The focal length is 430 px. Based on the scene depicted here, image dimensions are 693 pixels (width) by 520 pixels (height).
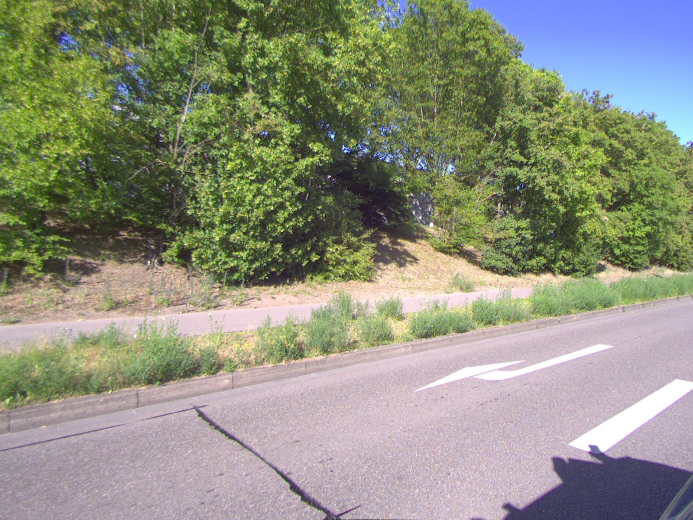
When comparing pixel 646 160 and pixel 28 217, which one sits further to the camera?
pixel 646 160

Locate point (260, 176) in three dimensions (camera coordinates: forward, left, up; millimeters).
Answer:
(11787, 2309, 2183)

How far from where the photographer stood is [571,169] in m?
18.4

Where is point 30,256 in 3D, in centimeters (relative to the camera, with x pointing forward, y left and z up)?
(843, 595, 7)

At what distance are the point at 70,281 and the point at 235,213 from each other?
3502 mm

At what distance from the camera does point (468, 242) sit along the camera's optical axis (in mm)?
17177

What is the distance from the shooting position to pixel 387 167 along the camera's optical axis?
18115 millimetres

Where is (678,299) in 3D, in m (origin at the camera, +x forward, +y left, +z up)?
(15.83, -12.73, -1.45)

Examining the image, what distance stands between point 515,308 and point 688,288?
1278cm

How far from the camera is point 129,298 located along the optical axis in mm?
8843

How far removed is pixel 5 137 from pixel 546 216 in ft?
60.0

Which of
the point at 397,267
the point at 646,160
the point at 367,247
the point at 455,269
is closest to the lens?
the point at 367,247

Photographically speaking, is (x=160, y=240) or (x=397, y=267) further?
(x=397, y=267)

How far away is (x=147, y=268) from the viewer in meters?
10.4

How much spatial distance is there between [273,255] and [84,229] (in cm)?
483

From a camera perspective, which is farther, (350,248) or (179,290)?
(350,248)

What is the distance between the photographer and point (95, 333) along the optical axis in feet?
19.9

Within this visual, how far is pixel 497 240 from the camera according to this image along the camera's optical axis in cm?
1864

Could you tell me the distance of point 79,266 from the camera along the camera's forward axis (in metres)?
9.68

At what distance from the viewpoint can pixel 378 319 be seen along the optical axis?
8.19 metres

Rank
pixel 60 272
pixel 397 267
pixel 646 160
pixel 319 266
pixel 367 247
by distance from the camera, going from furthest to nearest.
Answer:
1. pixel 646 160
2. pixel 397 267
3. pixel 367 247
4. pixel 319 266
5. pixel 60 272

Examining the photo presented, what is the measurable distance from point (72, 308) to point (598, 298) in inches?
475

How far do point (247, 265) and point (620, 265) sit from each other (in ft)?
86.5
